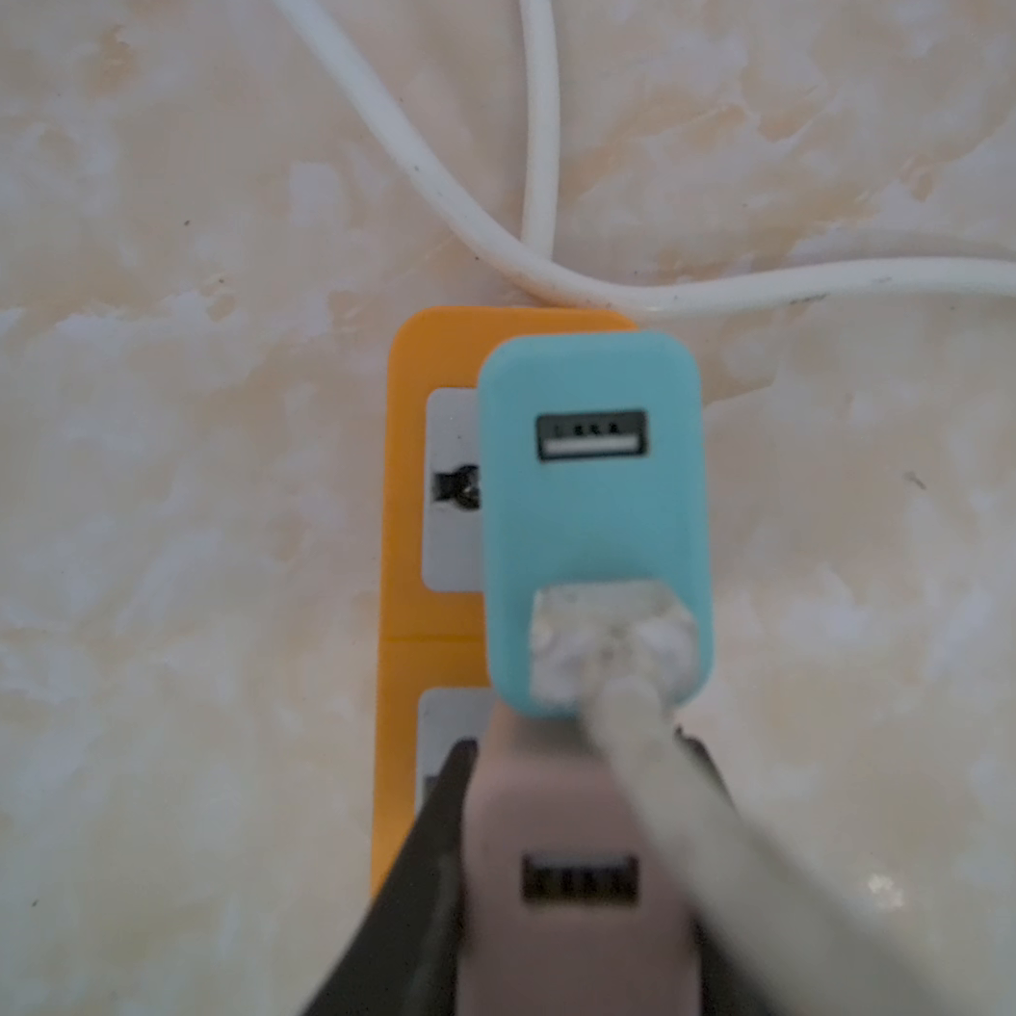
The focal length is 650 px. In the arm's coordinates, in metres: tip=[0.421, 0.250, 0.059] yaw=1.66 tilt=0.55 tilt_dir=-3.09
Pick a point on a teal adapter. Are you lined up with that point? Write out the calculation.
Teal adapter: pixel (591, 404)
Spot straight below the gripper: (578, 788)
Gap right in the image: about 0.000 m
Gap up in the image: about 0.050 m
Image right, in the arm's axes = (cos(yaw), sin(yaw)) = (cos(1.66), sin(1.66)) = (-0.089, 0.996)
Image up, in the arm's axes = (-sin(yaw), cos(yaw)) = (-0.996, -0.089)
Move = gap right * image right + gap up * image up = 0.000 * (-0.089, 0.996) + 0.050 * (-0.996, -0.089) = (-0.050, -0.004) m
New position = tip + move = (0.421, 0.250) + (-0.050, -0.004) = (0.371, 0.246) m
Length of the move = sqrt((-0.050)^2 + (-0.004)^2) = 0.050 m
Lined up (within 0.02 m)? 0.050 >= 0.02, so no
